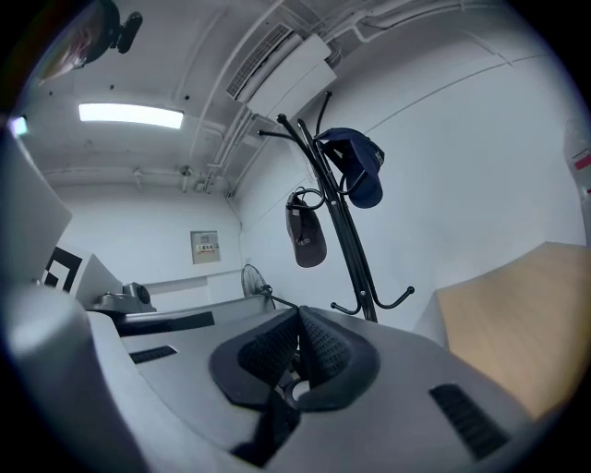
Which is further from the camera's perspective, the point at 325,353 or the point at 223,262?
the point at 223,262

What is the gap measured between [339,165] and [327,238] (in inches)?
37.93

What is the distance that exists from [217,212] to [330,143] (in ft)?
8.405

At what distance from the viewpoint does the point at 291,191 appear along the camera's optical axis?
1656 millimetres

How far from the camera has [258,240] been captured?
2.145 meters

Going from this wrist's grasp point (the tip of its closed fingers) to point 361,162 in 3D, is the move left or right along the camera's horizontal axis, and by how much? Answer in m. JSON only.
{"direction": "right", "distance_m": 0.136}

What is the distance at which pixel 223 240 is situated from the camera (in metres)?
2.307

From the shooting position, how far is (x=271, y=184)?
1891 mm

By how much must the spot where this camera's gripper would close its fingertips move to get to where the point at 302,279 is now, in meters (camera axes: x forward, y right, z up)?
(1.470, 0.060, -0.433)

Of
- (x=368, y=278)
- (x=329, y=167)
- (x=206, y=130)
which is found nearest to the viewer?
(x=368, y=278)

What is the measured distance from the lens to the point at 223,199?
253.6 centimetres

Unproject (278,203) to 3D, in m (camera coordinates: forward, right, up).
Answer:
(1.811, -0.258, 0.448)

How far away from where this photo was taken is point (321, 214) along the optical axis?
4.456 ft

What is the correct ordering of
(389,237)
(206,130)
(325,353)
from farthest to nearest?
(206,130) → (389,237) → (325,353)

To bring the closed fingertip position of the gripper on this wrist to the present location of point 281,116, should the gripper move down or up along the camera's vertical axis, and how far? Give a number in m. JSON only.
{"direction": "up", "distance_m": 0.315}

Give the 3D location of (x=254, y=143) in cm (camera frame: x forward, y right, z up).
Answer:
(189.5, -67.9, 146.8)

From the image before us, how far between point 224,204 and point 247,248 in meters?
1.016

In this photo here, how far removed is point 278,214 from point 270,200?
0.928 ft

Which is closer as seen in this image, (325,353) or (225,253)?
(325,353)

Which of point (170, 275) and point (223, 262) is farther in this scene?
point (223, 262)

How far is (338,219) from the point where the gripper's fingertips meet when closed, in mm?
312

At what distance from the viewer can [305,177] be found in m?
1.511

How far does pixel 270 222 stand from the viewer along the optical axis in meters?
1.934

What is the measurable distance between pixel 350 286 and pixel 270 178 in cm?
173.2

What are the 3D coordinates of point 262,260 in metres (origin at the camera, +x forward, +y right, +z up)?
(2.076, -0.535, -0.359)

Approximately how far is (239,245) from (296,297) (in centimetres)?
147.5

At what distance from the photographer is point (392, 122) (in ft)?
2.785
